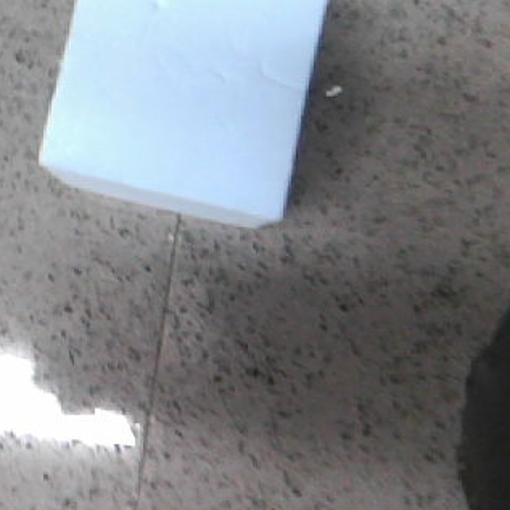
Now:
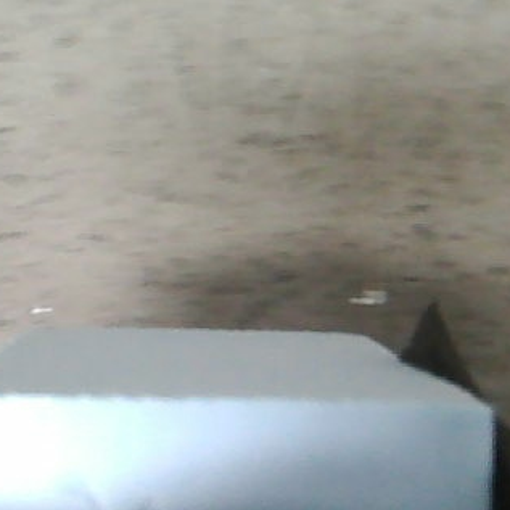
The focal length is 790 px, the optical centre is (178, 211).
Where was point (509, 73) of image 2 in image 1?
out of view
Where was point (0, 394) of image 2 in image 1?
moved
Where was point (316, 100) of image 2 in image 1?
out of view
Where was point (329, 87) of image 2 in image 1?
out of view
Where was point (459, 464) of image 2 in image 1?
moved
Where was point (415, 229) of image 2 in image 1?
out of view
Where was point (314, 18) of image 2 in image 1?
out of view
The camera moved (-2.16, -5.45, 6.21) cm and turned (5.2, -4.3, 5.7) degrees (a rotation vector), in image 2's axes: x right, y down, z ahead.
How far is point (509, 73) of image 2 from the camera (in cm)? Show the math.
Same point in image 1: out of view, so can't triangulate
Depth ≈ 19.5 cm
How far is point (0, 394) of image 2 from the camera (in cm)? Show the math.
Same point in image 1: it moved, so can't triangulate
Depth ≈ 8.1 cm
